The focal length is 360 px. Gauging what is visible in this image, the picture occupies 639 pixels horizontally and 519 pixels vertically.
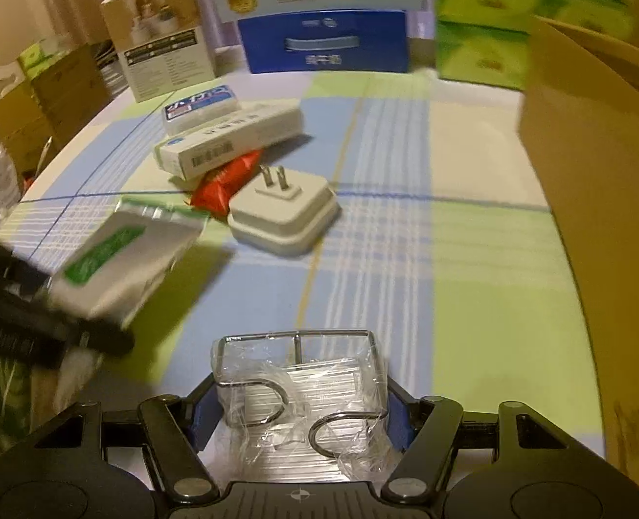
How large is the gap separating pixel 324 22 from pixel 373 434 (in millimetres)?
464

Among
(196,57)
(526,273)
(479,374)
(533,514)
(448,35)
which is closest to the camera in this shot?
(533,514)

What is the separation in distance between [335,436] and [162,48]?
53.8cm

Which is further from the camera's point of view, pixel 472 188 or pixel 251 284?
pixel 472 188

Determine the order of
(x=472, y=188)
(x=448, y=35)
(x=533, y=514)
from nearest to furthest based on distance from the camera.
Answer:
1. (x=533, y=514)
2. (x=472, y=188)
3. (x=448, y=35)

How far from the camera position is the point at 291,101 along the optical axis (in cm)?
39.5

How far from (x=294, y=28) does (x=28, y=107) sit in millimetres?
935

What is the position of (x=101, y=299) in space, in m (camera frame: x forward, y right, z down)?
(0.162, -0.110, 0.018)

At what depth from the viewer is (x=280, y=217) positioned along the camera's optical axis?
228 millimetres

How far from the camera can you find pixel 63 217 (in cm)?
31.3

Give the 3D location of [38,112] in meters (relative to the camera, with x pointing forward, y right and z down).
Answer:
(0.800, -0.828, -0.472)

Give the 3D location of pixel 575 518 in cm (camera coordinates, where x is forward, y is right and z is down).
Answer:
(3.7, 4.3, 4.0)

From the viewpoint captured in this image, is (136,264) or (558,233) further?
(558,233)

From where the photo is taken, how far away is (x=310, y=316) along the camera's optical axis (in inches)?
8.13

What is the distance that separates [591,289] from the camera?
0.174 meters

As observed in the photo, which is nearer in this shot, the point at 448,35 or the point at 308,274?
the point at 308,274

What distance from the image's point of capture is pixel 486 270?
0.215m

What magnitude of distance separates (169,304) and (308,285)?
0.301 ft

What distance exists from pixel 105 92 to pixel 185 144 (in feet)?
4.115

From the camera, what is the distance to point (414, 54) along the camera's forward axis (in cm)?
47.3

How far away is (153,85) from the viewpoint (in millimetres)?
468

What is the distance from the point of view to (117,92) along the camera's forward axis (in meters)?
1.210

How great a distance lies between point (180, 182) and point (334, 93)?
209 mm
